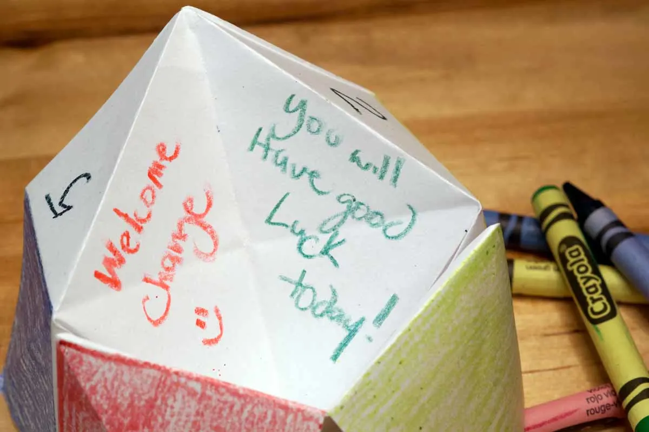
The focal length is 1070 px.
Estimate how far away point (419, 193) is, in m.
0.220
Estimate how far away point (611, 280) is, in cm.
28.0
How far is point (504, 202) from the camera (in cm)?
30.5
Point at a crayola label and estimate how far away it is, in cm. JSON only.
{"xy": [586, 281], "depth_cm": 27.1}
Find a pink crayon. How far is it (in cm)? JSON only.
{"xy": [574, 410], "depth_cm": 25.7}
